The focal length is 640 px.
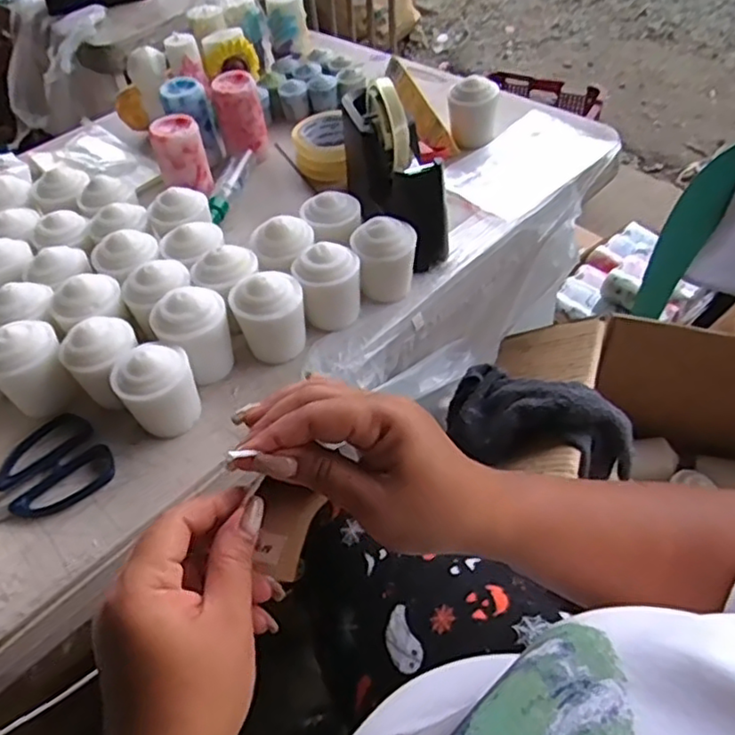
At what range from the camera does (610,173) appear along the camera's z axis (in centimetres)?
74.4

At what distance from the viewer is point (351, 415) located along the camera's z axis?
0.951ft

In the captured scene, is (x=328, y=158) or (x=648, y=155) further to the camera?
(x=648, y=155)

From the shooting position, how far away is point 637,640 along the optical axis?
0.829ft

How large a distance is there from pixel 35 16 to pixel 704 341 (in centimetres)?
126.5

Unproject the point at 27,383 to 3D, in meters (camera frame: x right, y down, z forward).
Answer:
(-0.266, 0.012, 0.497)

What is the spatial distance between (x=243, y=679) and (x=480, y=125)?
64.4 cm

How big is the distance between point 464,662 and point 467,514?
0.586 feet

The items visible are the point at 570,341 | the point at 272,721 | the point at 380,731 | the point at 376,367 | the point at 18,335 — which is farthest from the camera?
the point at 272,721

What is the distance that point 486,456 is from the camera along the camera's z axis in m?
0.645

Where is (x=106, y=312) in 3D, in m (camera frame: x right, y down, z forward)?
(-0.217, -0.045, 0.527)

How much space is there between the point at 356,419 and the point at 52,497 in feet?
0.980

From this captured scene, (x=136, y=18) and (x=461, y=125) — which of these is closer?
(x=461, y=125)

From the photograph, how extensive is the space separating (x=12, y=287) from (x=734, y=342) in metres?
0.726

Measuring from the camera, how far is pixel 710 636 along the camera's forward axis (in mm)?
242

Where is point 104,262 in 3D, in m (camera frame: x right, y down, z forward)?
(-0.234, -0.094, 0.565)

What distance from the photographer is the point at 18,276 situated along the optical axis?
0.581 metres

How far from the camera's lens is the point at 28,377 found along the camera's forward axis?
493 millimetres

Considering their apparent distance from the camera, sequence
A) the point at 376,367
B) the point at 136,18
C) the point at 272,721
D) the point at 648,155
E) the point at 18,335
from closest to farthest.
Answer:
the point at 18,335, the point at 376,367, the point at 272,721, the point at 136,18, the point at 648,155

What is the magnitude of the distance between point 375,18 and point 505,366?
2.283m

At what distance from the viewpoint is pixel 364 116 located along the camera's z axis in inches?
24.50

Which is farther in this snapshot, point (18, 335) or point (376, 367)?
point (376, 367)

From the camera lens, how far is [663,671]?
0.234 m
